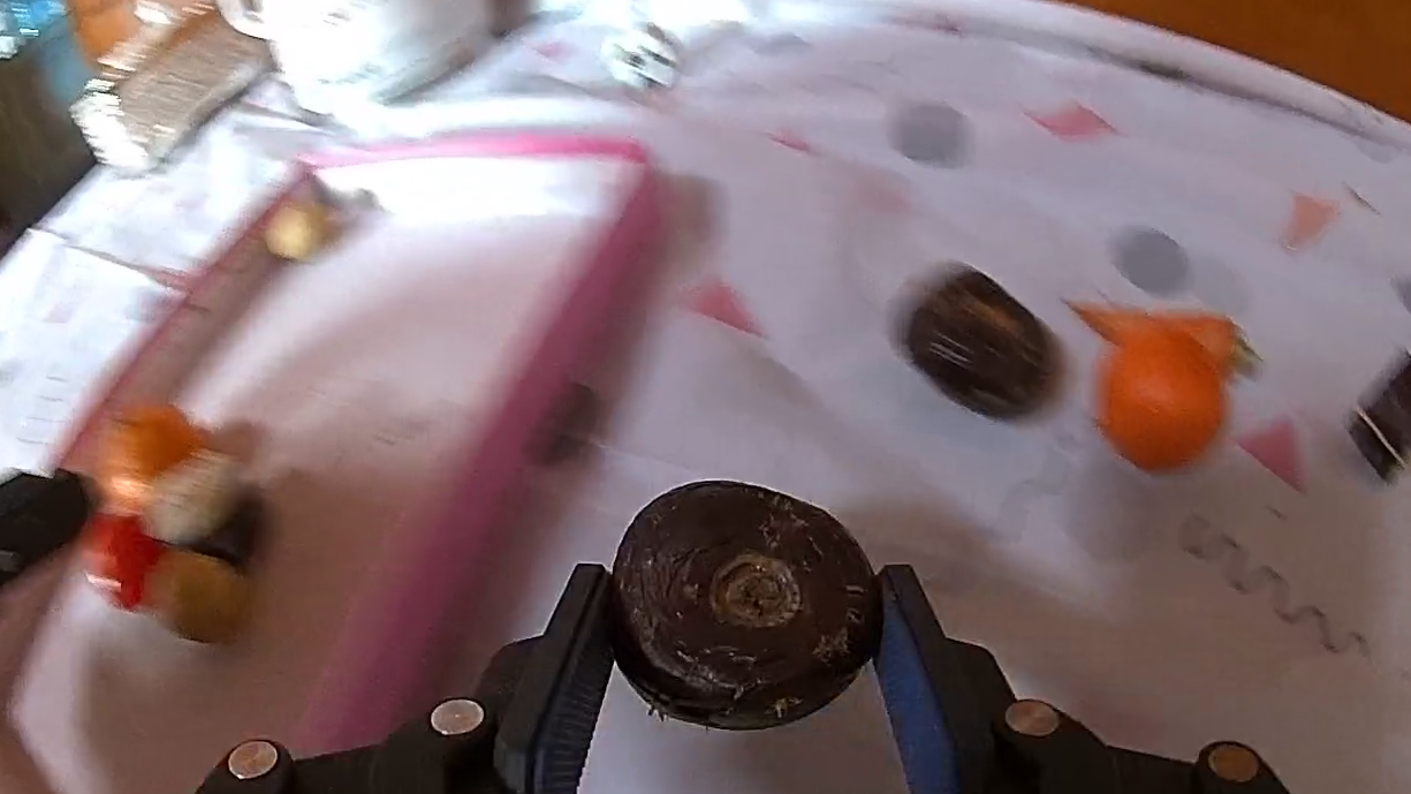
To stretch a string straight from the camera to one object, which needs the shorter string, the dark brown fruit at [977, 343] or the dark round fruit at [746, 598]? the dark round fruit
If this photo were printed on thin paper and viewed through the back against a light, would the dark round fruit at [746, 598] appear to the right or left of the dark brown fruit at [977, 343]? right
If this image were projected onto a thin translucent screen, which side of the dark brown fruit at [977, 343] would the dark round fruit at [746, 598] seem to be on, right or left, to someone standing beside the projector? left
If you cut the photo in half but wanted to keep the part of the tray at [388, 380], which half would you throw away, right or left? right
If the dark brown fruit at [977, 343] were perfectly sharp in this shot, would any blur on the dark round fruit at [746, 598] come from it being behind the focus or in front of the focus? in front of the focus
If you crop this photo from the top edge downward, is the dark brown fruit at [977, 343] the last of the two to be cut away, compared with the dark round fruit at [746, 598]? no
